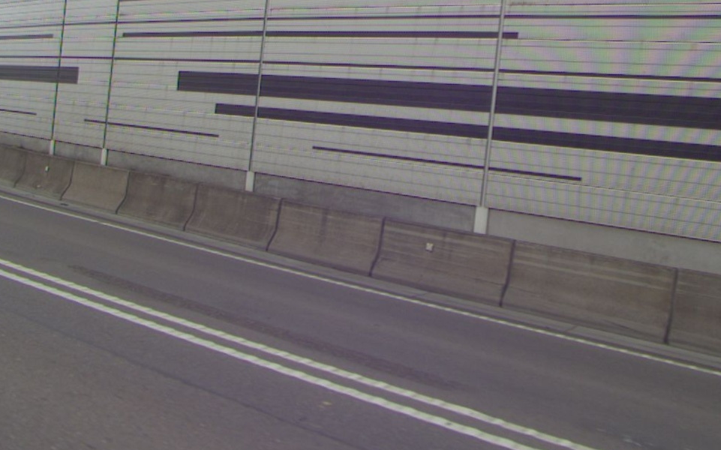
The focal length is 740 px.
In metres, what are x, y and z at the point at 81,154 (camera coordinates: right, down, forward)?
(-6.72, -1.67, 18.14)

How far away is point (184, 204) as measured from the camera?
13223 mm

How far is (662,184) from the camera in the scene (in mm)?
9835

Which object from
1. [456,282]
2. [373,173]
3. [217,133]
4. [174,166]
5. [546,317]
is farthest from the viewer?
[174,166]

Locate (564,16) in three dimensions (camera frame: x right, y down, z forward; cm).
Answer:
(298, -294, 1050)

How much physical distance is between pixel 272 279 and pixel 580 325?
3.78m

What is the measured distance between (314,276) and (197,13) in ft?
24.7

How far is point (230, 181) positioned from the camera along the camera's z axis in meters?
14.6

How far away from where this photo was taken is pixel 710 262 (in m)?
9.55

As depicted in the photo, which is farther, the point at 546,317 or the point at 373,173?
the point at 373,173

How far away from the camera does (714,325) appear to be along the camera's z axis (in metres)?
8.19

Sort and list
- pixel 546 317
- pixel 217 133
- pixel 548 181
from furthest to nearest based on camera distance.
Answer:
pixel 217 133
pixel 548 181
pixel 546 317

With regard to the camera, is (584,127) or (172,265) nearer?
(172,265)

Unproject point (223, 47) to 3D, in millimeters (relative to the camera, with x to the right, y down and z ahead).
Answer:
(-2734, -3430, 14751)

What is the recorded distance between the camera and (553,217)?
1072cm

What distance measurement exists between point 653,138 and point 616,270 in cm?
216

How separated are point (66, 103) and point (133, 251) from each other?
1003 cm

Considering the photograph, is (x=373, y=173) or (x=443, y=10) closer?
(x=443, y=10)

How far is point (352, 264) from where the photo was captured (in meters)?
10.8

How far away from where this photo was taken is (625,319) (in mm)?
8651

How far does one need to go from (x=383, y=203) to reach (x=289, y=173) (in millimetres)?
2137

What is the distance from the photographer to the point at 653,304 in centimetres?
861

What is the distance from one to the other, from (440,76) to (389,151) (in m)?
1.52
